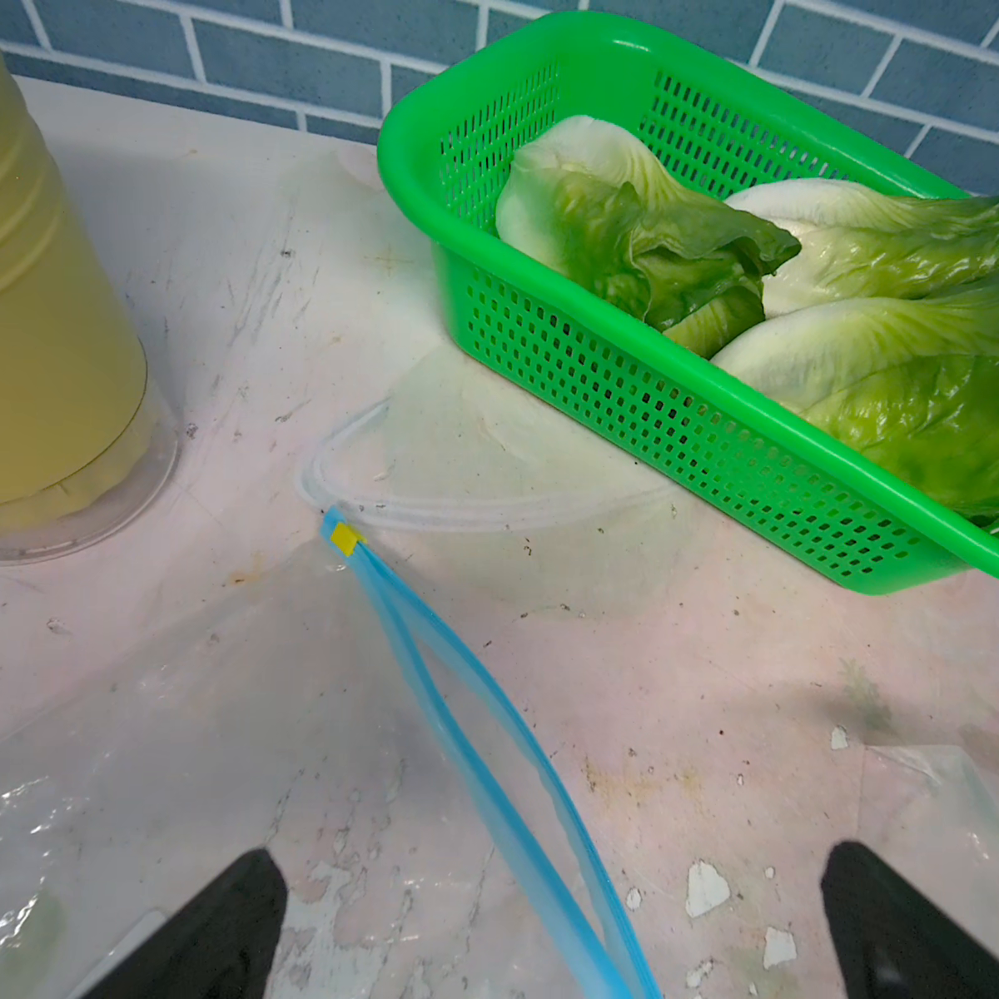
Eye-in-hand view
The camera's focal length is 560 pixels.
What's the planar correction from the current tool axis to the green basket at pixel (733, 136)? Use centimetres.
right 11.5 cm, up 13.9 cm
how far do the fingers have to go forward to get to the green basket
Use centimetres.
36.0 cm
